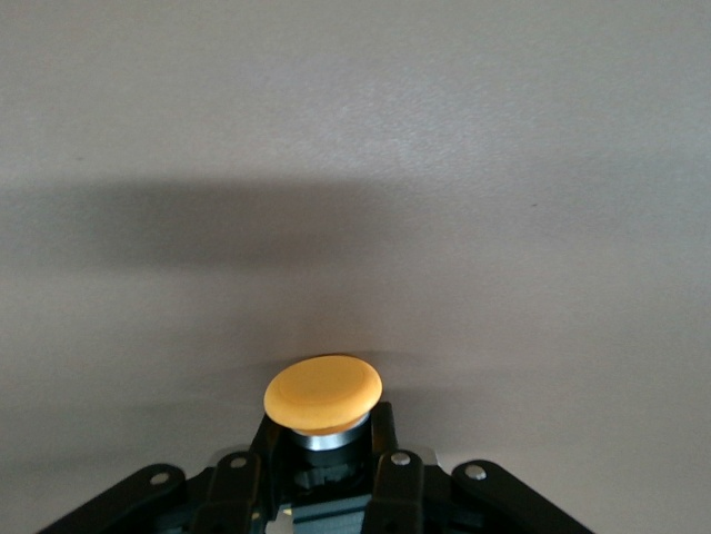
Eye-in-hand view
- I want to know how far the orange-yellow cap is from the camera. No need to be exact. Answer in a sentence.
- The orange-yellow cap sits about 5 inches away.
- Exceeds 0.6 inches in width: the orange-yellow cap? (Y/N)
- Y
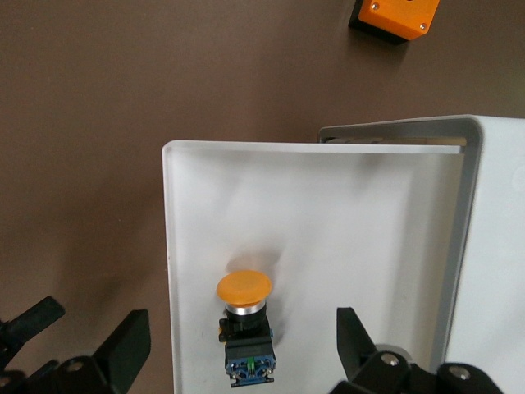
- I want to know how far the orange-yellow cap at (x=243, y=287) is from the camera. No need to be exact. Answer in a sentence.
- The orange-yellow cap at (x=243, y=287) sits about 9 inches away.
